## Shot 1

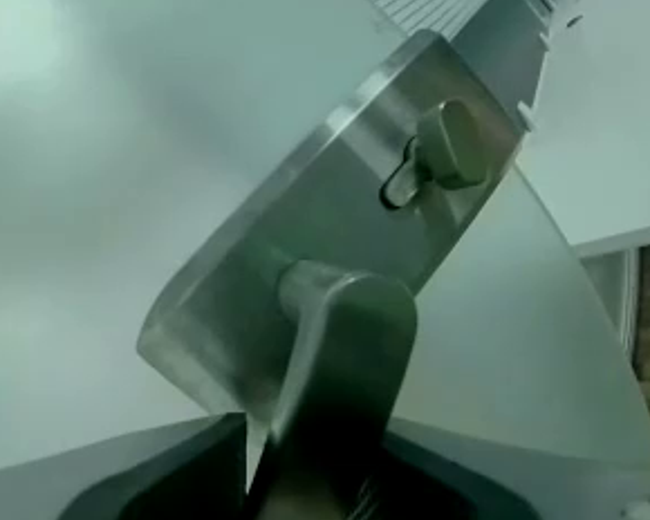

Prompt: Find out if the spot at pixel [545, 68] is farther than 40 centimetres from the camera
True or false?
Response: True.

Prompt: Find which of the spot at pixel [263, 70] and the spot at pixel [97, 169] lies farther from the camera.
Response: The spot at pixel [263, 70] is the farther one.

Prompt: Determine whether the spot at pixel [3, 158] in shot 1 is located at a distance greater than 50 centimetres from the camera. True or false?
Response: False.

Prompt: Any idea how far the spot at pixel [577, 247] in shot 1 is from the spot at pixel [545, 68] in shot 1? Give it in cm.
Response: Roughly 69.2 centimetres.

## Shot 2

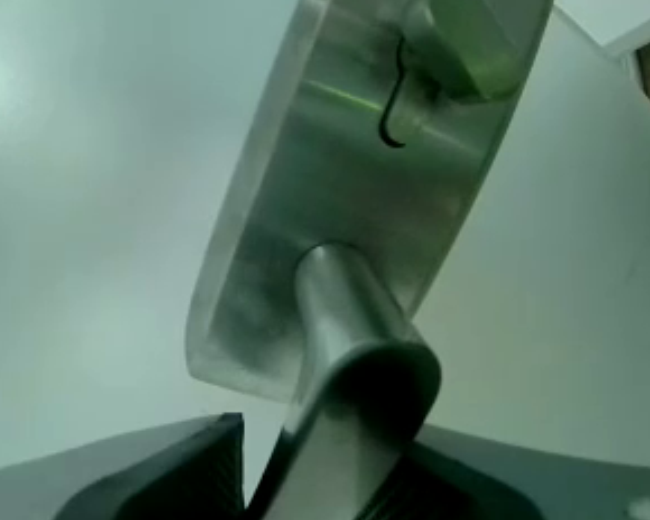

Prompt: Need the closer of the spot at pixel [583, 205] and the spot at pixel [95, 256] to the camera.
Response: Pretty sure it's the spot at pixel [95, 256].

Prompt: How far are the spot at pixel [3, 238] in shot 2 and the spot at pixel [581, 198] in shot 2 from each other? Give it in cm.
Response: That's roughly 47.8 centimetres.

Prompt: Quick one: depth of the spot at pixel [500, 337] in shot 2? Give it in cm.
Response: I'd estimate 27.5 centimetres.

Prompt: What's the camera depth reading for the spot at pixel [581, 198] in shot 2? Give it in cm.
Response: Its depth is about 26.1 centimetres.

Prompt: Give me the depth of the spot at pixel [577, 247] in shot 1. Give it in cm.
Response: 36.5 centimetres.

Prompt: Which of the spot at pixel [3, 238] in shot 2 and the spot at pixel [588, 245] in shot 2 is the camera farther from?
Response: I think the spot at pixel [588, 245] in shot 2.

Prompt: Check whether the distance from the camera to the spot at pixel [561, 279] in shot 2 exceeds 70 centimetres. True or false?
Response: False.

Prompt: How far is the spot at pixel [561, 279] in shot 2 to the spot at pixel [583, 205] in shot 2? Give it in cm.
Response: The distance is about 6.7 centimetres.

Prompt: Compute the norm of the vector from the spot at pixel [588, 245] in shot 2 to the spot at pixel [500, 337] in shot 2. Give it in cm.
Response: 11.8 centimetres or so.

